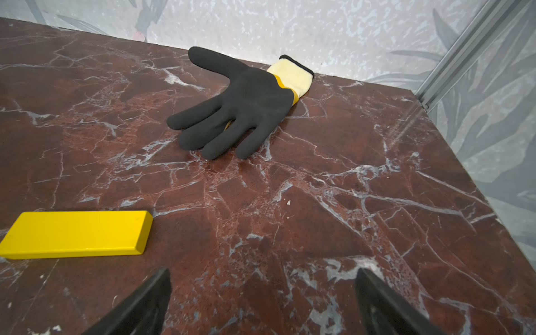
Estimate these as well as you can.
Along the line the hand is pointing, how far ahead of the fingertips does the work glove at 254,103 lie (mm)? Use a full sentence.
Along the tool axis, the work glove at 254,103 sits beyond the tool tip by 192 millimeters.
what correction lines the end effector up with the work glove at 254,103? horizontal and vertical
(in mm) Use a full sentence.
To point right at the work glove at 254,103, I need to shift 13 millimeters to the left and 48 millimeters up.
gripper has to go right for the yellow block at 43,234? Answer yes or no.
no
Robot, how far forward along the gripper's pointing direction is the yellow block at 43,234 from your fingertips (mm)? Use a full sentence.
Along the gripper's pointing direction, the yellow block at 43,234 lies ahead of the fingertips by 42 millimeters.
